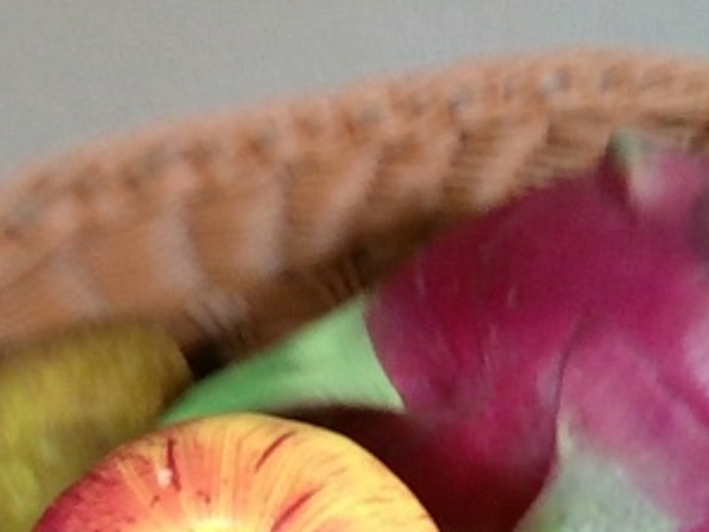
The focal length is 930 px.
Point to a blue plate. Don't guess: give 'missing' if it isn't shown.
missing

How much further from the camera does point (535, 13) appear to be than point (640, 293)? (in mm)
120 millimetres

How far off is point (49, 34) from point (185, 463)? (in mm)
160 millimetres

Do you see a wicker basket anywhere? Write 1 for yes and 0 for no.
1

